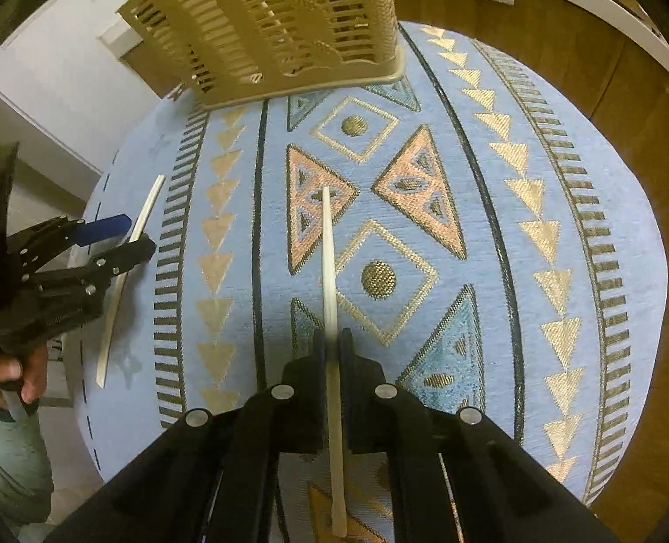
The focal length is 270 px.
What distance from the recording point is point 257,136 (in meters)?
0.177

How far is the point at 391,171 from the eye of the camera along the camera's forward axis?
0.145 m

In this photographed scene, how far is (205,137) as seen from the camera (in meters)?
0.195

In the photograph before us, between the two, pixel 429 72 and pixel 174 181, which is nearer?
pixel 429 72

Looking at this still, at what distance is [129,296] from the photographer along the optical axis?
176mm

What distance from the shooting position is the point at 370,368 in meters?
0.092

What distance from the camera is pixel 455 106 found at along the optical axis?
14.5 centimetres

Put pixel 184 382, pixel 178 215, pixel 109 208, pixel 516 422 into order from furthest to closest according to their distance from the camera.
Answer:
pixel 109 208 → pixel 178 215 → pixel 184 382 → pixel 516 422

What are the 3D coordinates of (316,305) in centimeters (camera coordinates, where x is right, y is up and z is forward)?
(-0.9, -1.7, 13.7)

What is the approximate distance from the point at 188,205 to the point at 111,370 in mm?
159

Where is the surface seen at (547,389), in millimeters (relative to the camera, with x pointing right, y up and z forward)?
(108, -59, 97)

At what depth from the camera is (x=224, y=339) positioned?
145 millimetres

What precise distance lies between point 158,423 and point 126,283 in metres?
0.116

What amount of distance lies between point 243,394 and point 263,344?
32 mm

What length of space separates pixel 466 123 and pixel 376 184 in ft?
0.250

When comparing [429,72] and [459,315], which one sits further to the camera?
[429,72]

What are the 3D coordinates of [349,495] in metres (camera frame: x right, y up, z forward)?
(0.008, -0.117, 0.108)

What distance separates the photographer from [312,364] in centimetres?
9.1

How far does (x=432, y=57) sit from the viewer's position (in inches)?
6.35

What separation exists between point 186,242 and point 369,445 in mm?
168

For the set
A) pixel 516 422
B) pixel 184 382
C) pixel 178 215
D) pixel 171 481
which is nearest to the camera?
pixel 171 481

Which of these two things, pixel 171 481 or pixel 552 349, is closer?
pixel 171 481

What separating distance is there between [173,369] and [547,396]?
221 millimetres
